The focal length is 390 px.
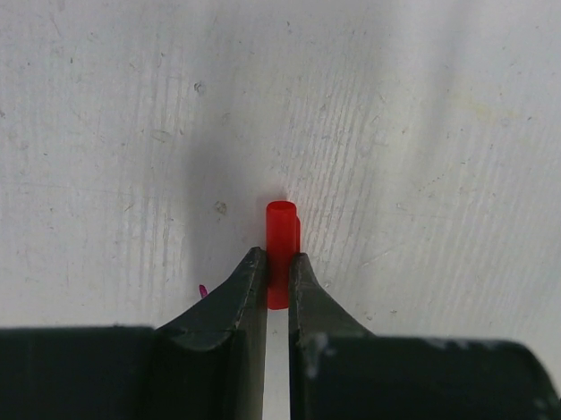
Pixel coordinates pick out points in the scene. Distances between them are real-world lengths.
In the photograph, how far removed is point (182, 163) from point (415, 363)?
0.121m

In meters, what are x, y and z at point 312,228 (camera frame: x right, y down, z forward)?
(0.013, 0.007, 0.153)

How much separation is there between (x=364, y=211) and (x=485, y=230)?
5.7cm

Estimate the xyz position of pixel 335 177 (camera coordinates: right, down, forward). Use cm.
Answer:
(2.1, -1.2, 14.8)

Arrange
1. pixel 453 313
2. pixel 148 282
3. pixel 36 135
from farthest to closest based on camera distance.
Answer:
pixel 453 313, pixel 148 282, pixel 36 135

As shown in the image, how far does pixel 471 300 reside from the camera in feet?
0.572

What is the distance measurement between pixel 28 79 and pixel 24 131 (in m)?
0.017

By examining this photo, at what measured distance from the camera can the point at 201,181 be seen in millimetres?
142

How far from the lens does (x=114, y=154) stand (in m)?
0.136

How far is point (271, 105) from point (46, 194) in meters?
0.085

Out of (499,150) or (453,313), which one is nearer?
(499,150)

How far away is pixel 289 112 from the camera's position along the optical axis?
13.9 cm

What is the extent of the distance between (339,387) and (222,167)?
11.8 centimetres

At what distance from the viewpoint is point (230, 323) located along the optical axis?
3.13 inches

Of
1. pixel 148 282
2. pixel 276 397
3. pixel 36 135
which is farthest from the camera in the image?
pixel 148 282

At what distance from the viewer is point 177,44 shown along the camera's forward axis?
0.419 feet

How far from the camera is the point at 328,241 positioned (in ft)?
0.511

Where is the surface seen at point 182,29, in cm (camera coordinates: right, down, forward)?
(-3.1, -5.9, 12.7)

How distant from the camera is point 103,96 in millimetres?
130

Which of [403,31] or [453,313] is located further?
[453,313]

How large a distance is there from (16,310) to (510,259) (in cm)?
20.5

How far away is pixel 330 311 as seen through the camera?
8.6cm
